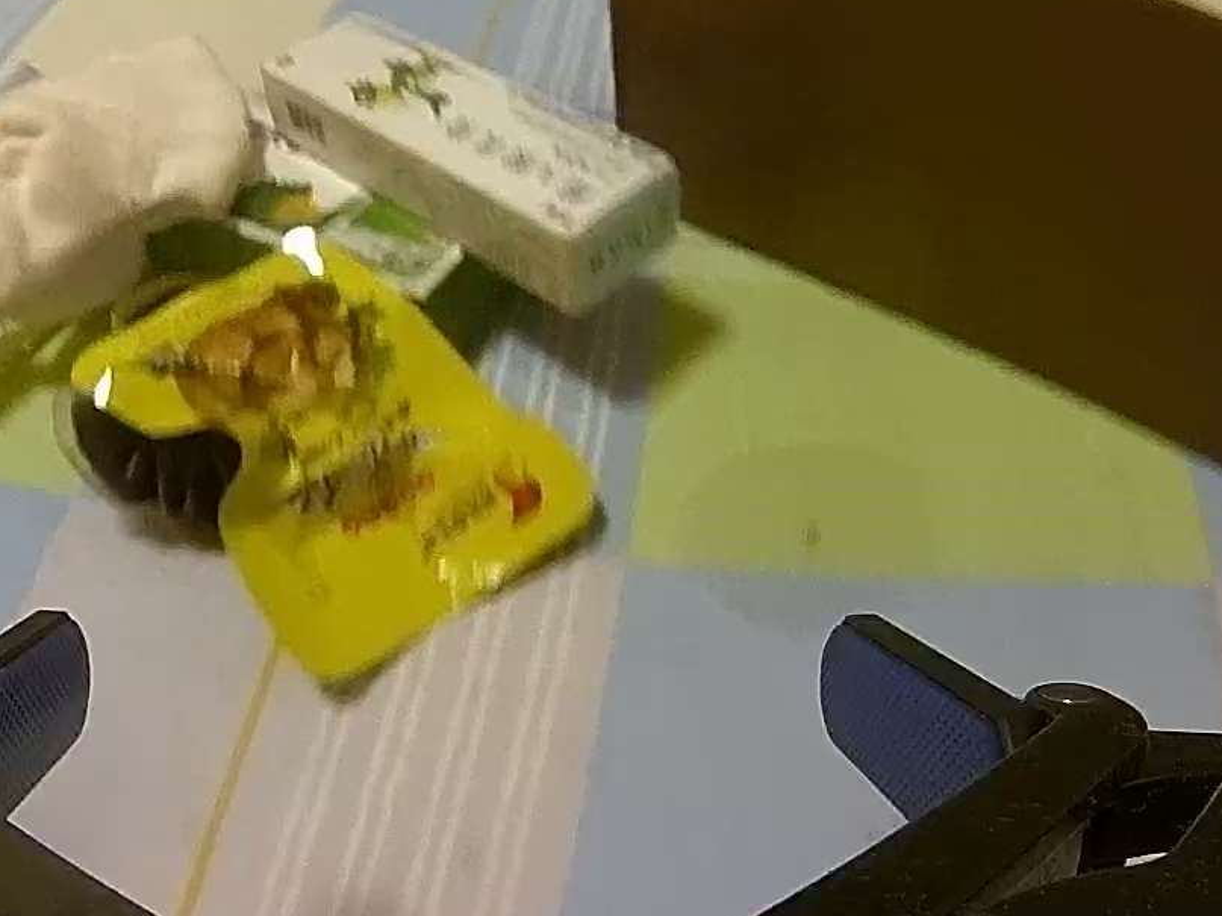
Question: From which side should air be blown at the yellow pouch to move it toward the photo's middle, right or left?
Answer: left

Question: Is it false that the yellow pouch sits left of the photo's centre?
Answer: no

